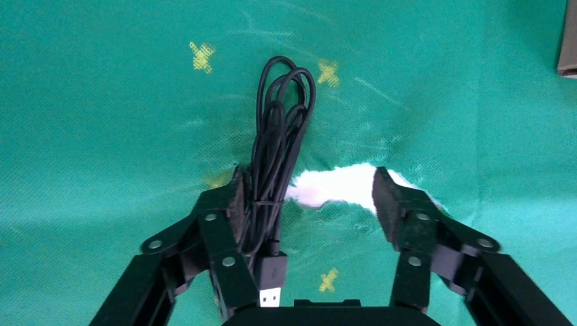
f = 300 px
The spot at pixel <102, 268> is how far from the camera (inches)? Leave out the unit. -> 6.2
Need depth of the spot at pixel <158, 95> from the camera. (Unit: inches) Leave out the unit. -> 5.8
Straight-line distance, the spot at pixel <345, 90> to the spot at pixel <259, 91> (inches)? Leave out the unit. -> 1.8
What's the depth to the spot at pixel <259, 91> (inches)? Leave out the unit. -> 6.1
